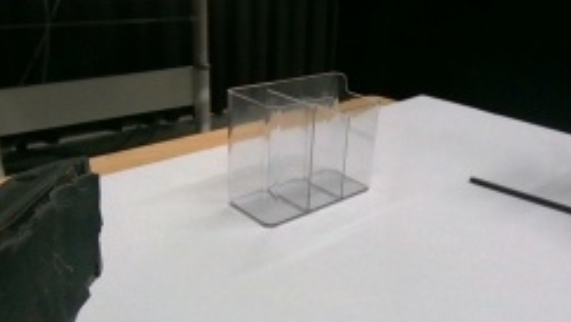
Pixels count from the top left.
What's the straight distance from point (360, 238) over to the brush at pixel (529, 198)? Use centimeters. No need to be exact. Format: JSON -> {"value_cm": 19}
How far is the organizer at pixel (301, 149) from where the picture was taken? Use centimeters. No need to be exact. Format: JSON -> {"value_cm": 41}
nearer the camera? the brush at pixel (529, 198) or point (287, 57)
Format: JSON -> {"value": "brush at pixel (529, 198)"}
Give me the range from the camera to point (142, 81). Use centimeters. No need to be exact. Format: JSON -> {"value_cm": 188}
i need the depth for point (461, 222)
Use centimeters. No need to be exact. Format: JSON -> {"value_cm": 44}
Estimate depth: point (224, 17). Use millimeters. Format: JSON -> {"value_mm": 2490}
